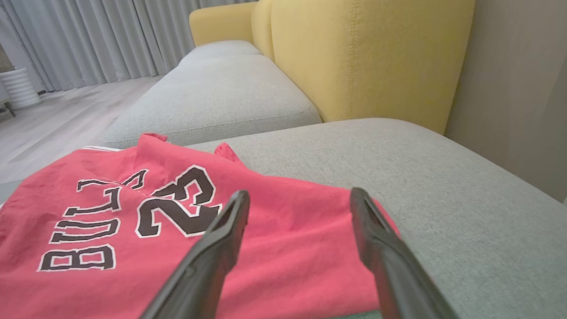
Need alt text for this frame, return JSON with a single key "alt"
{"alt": "Red sports jersey lying on a grey sofa seat with a yellow backrest, gripper fingers in front"}
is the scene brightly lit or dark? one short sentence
The scene is brightly and evenly lit.
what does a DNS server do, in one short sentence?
It translates domain names into IP addresses.
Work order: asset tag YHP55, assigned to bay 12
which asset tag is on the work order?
Asset tag YHP55
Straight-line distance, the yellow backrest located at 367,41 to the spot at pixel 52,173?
0.549 m.
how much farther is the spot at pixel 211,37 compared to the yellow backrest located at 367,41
2.159 m.
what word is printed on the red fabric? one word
Bulls
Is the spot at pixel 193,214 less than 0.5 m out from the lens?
Yes.
